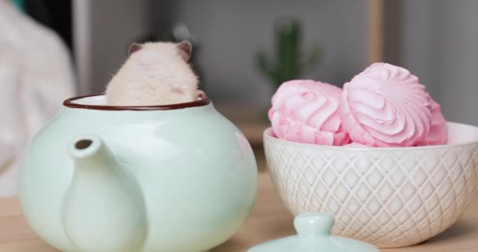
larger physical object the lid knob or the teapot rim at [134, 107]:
the teapot rim
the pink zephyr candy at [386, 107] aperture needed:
6cm
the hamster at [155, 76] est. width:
5cm
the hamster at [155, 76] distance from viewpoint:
63cm
